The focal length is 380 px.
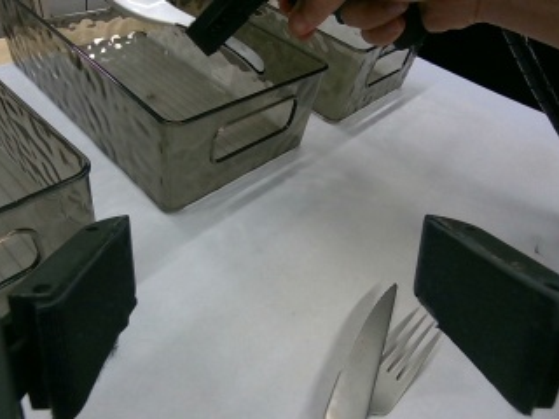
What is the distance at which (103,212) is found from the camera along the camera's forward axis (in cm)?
24.9

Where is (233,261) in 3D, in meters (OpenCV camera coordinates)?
(-0.031, 0.034, 0.246)

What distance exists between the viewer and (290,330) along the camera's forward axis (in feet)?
0.727

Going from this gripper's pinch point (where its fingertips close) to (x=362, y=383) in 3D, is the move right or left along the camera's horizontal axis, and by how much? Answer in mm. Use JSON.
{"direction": "right", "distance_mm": 43}

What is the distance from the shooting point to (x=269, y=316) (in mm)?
225

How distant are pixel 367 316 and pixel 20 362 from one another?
19.3 cm

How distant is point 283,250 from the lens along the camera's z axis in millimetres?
261

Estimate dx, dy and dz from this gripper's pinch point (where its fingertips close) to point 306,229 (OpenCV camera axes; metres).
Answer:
(0.020, 0.007, 0.166)

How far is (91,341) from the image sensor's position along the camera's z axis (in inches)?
2.78

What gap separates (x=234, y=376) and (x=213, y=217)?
0.111m

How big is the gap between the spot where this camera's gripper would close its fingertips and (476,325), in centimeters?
5.4

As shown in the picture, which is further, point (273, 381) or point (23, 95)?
point (23, 95)

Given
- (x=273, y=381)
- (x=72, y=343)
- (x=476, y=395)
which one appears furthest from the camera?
(x=476, y=395)

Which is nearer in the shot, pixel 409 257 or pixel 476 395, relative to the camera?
pixel 476 395

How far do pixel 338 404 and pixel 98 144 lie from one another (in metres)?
0.244

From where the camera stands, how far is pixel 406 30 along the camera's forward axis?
245 millimetres

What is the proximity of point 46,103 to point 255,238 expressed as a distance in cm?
22.4

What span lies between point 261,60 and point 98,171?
0.169 metres

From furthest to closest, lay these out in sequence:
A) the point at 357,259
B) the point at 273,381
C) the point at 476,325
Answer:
1. the point at 357,259
2. the point at 273,381
3. the point at 476,325

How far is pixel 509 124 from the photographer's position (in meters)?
0.465

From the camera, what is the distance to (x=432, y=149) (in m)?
0.393

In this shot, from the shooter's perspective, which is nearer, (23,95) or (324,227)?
(324,227)

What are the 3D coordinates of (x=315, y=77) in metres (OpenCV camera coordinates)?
(0.026, -0.099, 0.287)

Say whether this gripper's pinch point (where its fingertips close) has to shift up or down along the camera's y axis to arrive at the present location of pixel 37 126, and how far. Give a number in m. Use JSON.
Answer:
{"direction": "up", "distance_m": 0.052}

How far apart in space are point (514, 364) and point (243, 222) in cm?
20.8

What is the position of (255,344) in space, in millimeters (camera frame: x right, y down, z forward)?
(-14, 76, 211)

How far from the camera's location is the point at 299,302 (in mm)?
236
